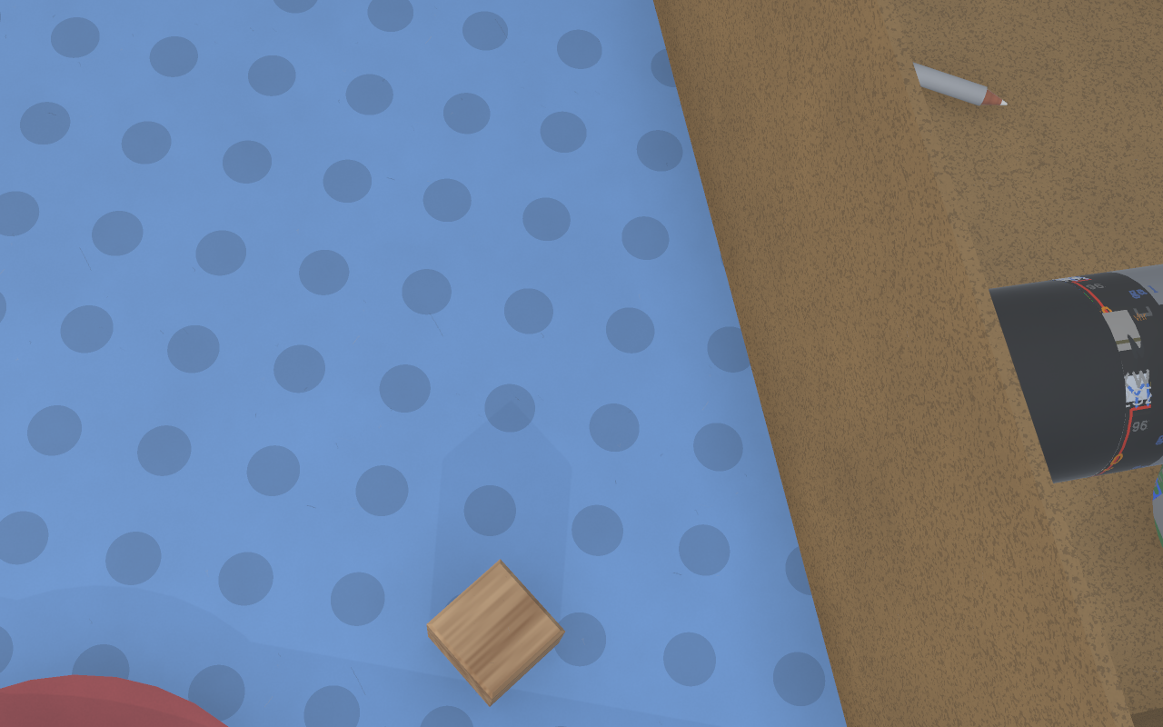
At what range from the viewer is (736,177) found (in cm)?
55.7

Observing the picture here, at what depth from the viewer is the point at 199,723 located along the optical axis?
1.625 ft

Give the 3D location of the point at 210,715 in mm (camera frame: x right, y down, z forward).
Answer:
(-140, 133, 496)

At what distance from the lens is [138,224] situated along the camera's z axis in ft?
1.899

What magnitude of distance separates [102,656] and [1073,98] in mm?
511

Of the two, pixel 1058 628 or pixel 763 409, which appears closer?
pixel 1058 628

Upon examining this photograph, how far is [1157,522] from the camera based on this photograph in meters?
0.564

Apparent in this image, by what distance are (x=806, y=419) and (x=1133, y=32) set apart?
30.1 cm

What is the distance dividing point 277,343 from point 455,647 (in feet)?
0.526

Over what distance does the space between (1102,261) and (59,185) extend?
47.7 cm

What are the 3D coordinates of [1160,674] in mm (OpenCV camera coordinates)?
(243, 131, 551)

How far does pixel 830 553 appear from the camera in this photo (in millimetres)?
518

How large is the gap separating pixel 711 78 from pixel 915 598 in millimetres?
246

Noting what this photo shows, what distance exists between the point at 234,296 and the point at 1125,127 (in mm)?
431

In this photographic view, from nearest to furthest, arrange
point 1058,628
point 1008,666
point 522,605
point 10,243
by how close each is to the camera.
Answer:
point 1058,628
point 1008,666
point 522,605
point 10,243

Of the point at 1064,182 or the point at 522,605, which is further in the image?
the point at 1064,182

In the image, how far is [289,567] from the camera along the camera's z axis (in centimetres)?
53.5

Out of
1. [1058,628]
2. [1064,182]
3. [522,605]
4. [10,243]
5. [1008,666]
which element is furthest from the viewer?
[1064,182]

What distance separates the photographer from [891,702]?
0.478 metres

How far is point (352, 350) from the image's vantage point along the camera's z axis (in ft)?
1.866

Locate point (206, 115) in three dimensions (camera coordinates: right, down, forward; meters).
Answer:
(-0.171, -0.113, 0.600)

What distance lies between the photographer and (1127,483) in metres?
0.578

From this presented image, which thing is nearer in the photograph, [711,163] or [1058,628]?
[1058,628]
